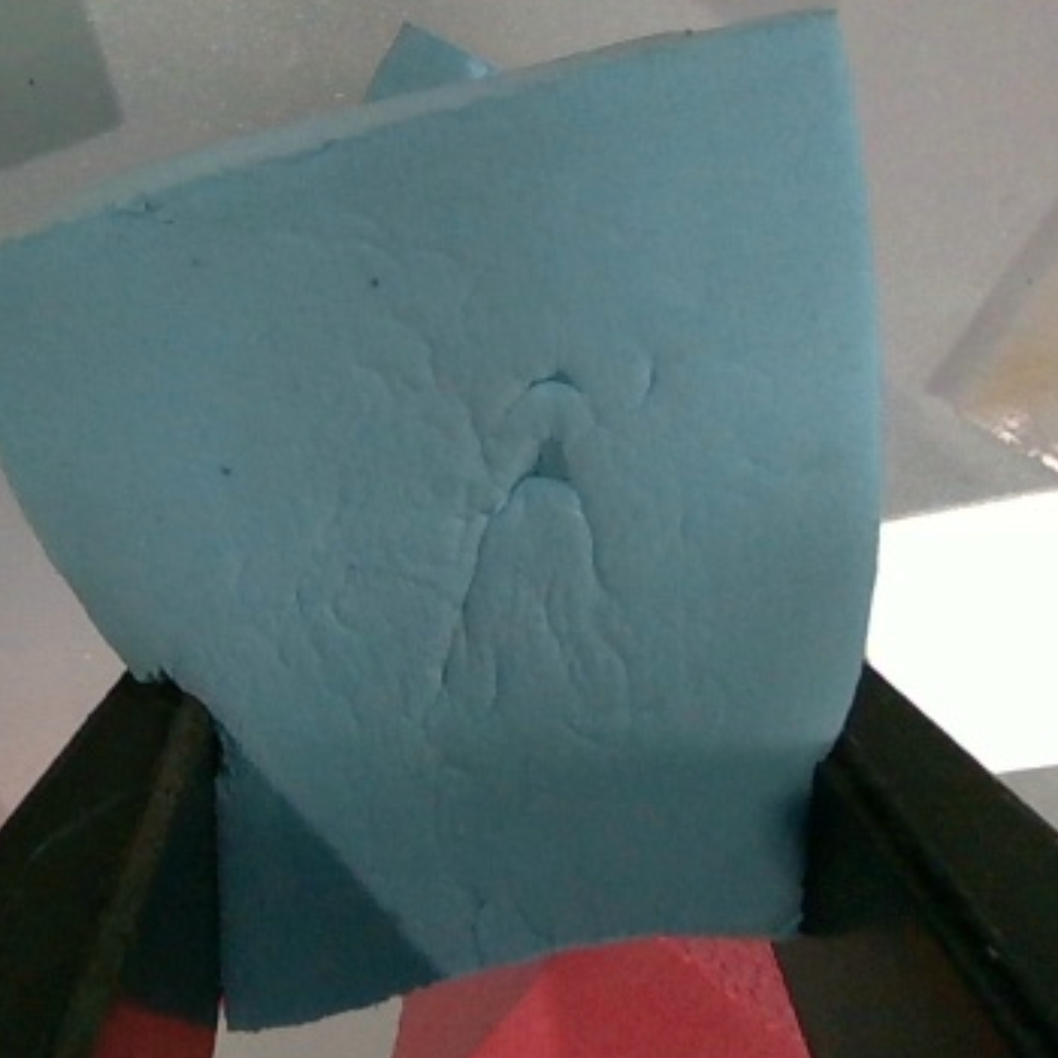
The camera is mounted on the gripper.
Looking through the camera, the held block is about 81 millimetres away.
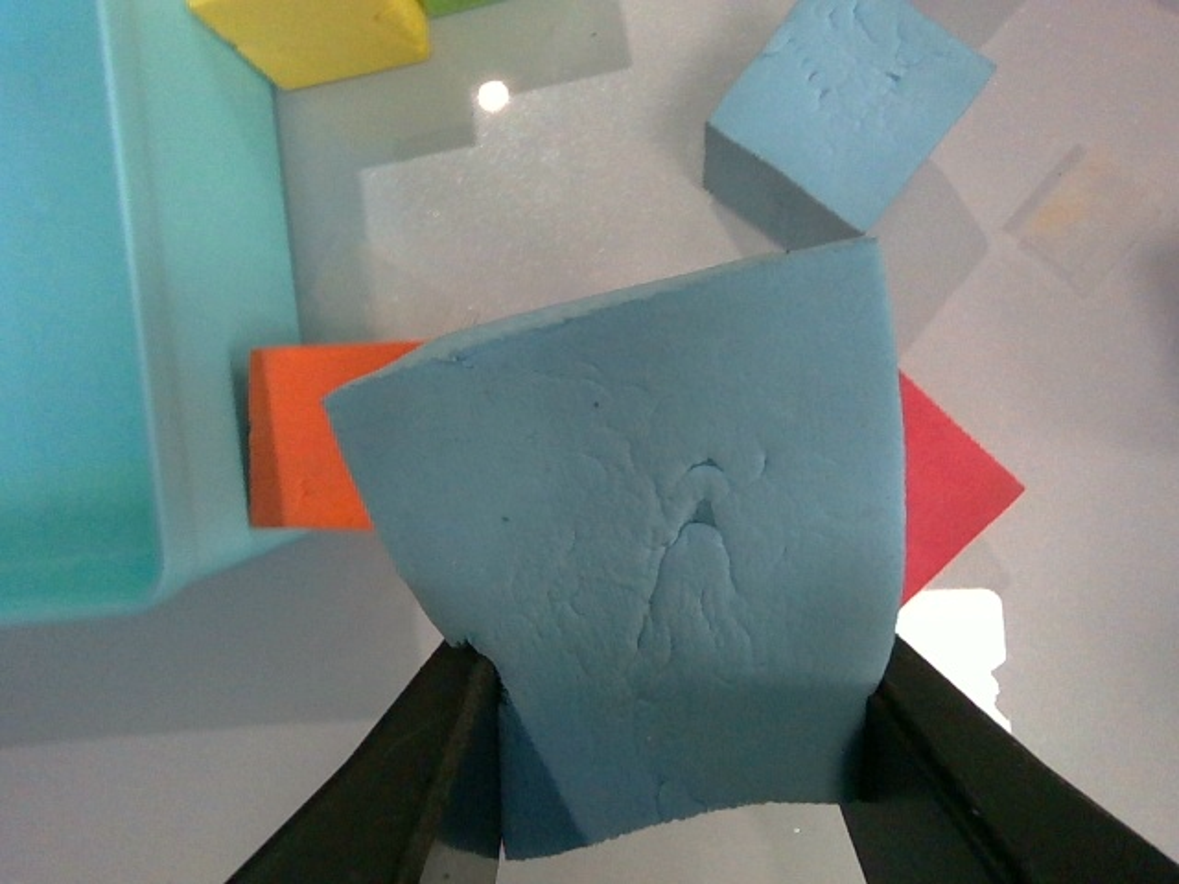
Looking through the camera, the held blue block is about 82 millimetres away.
